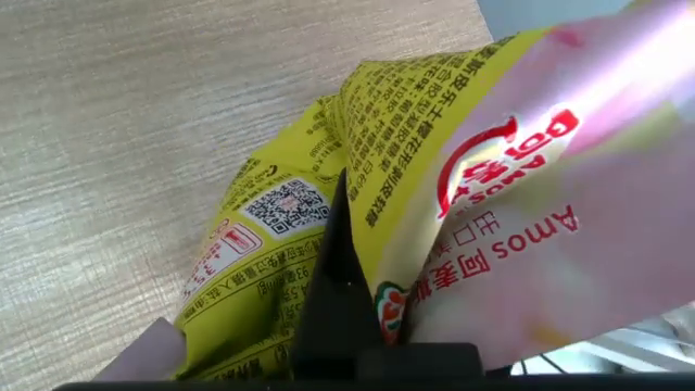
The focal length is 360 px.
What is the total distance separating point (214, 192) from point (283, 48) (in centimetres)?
8.9

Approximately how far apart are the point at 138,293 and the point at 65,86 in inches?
4.16

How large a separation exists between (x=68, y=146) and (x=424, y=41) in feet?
0.660

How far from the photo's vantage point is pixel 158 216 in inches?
6.80

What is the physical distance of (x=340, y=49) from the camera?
0.672 feet

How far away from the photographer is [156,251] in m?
0.171

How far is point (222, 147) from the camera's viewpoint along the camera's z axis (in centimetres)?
18.3

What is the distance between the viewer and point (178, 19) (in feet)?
0.606

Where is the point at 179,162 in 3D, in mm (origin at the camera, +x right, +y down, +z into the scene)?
(-83, -17, 177)

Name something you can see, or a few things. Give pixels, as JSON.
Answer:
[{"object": "packet", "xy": [455, 186]}]

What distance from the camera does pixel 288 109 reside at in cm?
19.4

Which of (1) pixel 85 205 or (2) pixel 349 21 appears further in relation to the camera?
(2) pixel 349 21

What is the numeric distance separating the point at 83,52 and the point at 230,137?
0.080 metres

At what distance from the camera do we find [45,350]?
157 mm

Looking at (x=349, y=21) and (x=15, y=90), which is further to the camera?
(x=349, y=21)

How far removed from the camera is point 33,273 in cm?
15.8

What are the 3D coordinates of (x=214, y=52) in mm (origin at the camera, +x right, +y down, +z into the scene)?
(-69, -76, 187)
